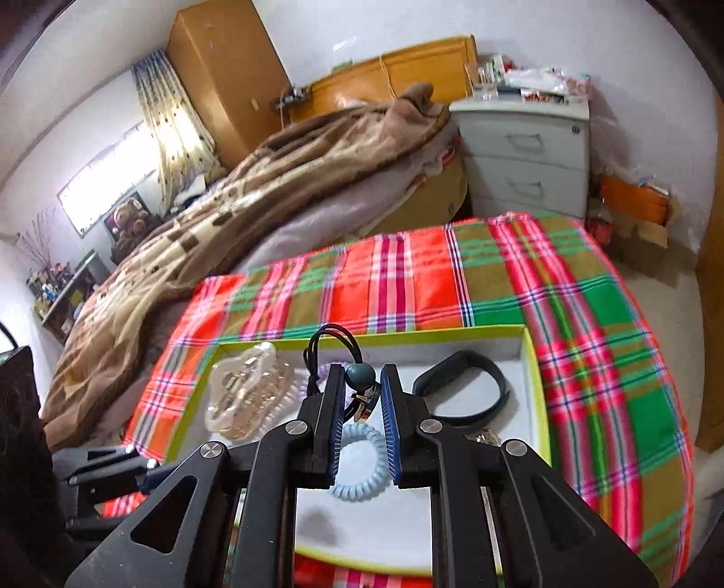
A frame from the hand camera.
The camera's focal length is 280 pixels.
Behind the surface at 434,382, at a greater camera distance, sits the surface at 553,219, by 9cm.
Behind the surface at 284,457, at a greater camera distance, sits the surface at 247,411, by 13cm.
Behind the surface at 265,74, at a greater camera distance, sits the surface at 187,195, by 48cm.
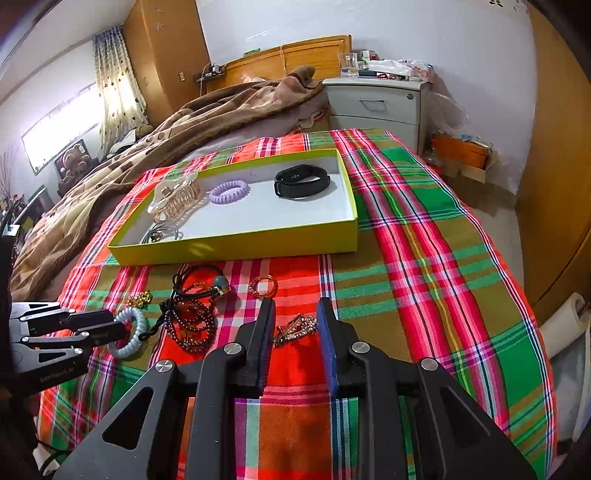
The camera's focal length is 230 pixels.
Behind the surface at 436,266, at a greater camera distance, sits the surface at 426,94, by 49cm.
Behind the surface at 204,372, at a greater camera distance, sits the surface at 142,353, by 8cm.
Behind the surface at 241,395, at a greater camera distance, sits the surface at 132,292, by 13cm.
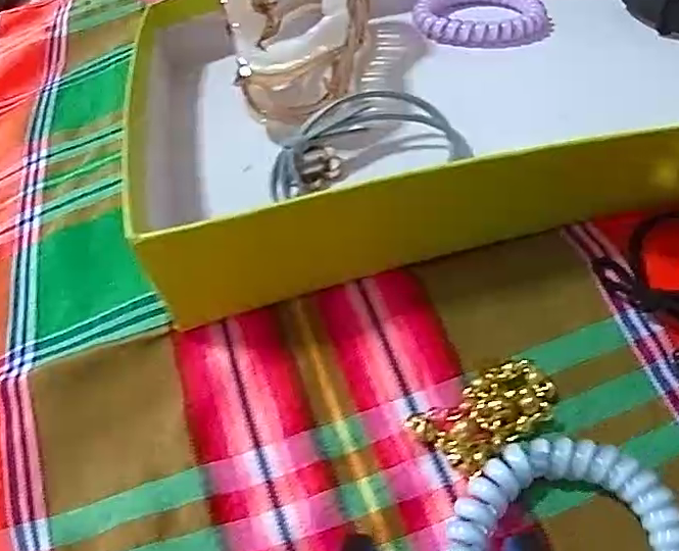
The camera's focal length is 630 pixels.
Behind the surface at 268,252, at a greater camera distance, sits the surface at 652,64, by 7cm.
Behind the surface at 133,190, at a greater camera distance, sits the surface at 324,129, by 3cm.
